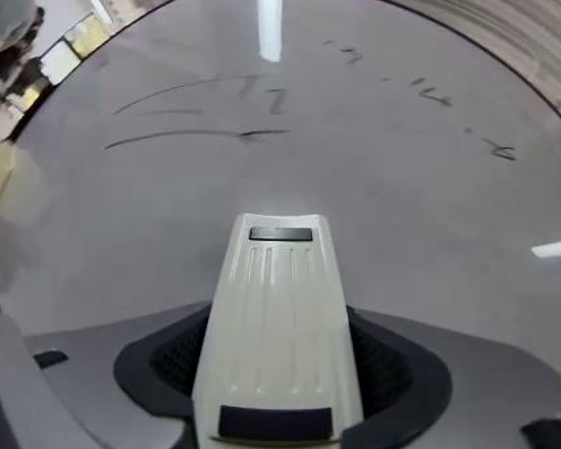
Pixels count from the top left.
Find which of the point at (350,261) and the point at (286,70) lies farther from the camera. point at (286,70)
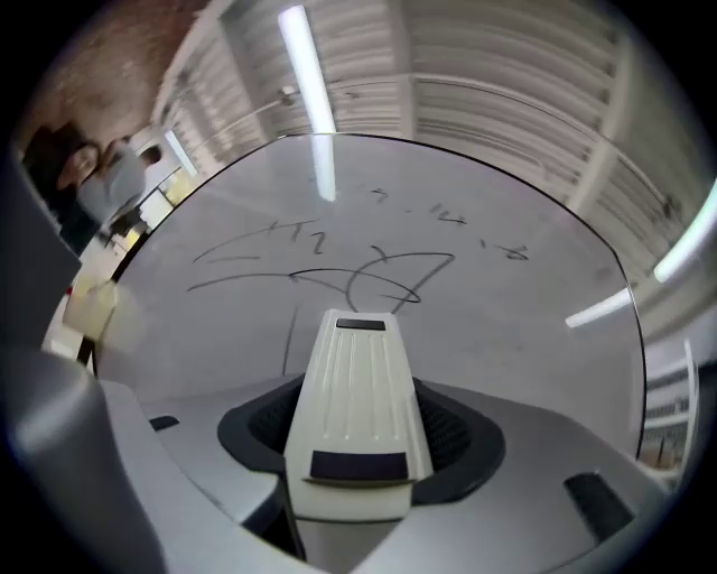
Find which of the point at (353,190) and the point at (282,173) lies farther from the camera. point at (282,173)
